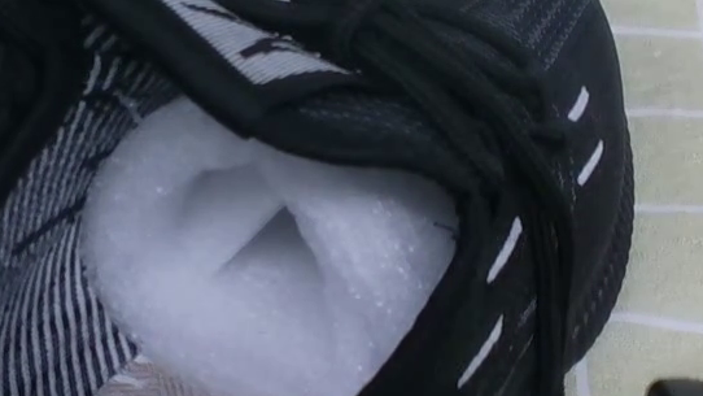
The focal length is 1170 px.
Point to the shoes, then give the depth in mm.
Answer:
(144, 226), 227 mm

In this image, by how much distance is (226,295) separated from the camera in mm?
236

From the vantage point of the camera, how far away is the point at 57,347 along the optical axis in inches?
8.95

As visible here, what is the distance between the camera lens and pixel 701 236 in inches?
12.30

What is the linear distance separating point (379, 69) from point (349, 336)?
0.050 metres

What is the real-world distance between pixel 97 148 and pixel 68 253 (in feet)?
0.073

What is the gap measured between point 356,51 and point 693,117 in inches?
6.91

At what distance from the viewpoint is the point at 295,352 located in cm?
23.3

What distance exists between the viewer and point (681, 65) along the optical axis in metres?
0.365

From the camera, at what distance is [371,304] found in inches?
8.09

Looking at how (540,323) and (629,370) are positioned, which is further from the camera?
(629,370)

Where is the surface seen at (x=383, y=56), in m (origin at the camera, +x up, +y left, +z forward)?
(0.025, -0.006, 0.204)

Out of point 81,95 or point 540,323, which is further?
point 540,323

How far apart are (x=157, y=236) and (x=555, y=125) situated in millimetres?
84

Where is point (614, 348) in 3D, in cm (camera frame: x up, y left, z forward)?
(-3.6, -6.3, 28.3)

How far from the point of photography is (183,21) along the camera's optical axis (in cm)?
17.9

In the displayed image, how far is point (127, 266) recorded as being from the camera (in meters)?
0.231

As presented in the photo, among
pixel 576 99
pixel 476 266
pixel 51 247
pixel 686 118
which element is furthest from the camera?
pixel 686 118
